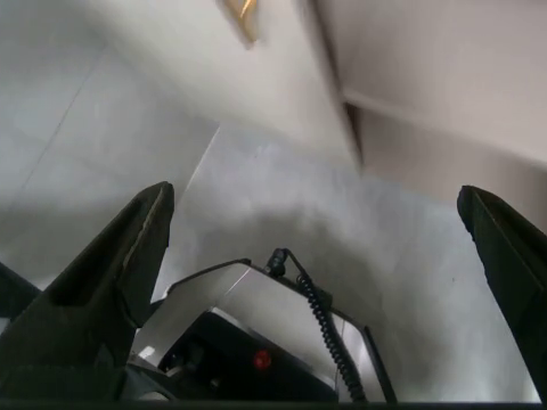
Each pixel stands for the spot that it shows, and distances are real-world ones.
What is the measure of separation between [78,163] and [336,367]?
22.36 inches

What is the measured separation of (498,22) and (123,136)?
644 mm

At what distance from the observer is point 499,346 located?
69.9 cm

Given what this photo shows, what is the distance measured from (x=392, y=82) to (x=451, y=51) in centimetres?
7.6

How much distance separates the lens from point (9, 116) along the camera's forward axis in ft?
1.812

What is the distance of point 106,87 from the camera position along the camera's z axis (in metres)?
0.641

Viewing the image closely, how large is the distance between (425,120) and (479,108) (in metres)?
0.058

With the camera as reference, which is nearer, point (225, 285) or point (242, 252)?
point (225, 285)

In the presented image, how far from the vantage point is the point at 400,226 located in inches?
31.10

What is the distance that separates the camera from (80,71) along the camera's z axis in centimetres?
59.1

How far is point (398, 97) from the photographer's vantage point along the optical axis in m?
0.433

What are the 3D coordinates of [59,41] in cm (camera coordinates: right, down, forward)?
(-30.4, -23.4, 54.2)

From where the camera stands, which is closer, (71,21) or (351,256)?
(71,21)

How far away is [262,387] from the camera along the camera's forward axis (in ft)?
1.866

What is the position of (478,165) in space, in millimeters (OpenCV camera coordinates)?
(365, -70, 643)

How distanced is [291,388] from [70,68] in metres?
0.591

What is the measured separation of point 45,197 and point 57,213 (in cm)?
4.6

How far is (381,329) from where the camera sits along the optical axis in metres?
0.775

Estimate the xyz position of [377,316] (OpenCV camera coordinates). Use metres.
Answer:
(0.224, 0.238, 0.783)

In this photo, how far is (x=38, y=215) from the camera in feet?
2.213
